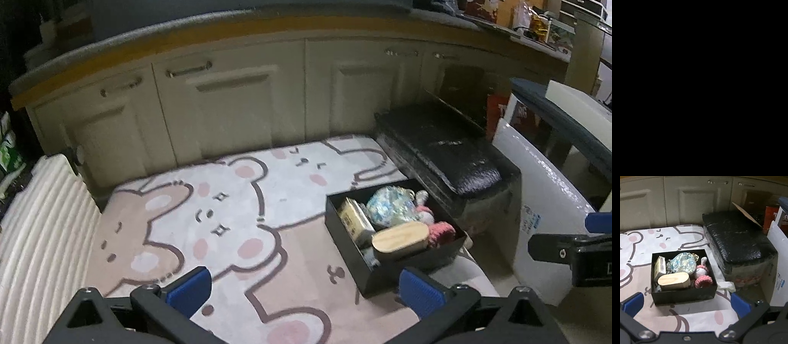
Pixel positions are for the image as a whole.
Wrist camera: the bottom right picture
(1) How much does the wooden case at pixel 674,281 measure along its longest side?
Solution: 9.3cm
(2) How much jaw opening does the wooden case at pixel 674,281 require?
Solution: 4.9cm
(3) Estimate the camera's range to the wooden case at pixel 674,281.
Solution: 40.1cm
